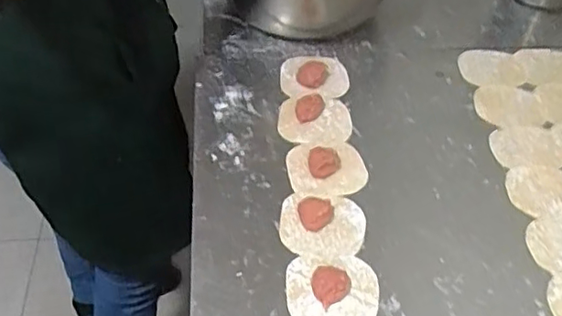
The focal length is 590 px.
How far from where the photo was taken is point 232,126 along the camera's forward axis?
673 millimetres

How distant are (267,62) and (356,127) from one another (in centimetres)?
15.4

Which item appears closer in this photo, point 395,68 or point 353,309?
point 353,309

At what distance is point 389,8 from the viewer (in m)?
0.855

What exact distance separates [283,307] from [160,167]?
0.375 m

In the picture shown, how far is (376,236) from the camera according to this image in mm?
590

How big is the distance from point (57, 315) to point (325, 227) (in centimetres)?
99.1

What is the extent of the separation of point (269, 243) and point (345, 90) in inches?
9.21

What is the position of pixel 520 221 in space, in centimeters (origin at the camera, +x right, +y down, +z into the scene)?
(25.1, 6.6, 61.0)

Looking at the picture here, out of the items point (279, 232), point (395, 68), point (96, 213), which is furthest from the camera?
point (96, 213)

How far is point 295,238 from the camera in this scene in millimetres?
585

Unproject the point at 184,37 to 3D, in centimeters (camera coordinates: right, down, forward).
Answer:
(-14.2, -17.8, 87.7)

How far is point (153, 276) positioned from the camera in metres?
0.948

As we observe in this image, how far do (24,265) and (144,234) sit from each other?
0.700m

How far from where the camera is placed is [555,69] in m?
0.769

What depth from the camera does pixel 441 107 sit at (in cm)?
71.4

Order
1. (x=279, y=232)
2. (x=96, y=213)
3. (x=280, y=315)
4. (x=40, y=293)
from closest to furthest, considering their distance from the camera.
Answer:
(x=280, y=315)
(x=279, y=232)
(x=96, y=213)
(x=40, y=293)

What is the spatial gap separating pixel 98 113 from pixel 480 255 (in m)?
0.488

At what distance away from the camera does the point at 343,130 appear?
676 millimetres

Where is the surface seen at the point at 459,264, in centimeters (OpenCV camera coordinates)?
(17.6, 10.5, 57.6)

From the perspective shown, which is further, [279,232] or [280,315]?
[279,232]

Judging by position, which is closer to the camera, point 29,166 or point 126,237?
point 29,166

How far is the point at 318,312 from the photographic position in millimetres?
534
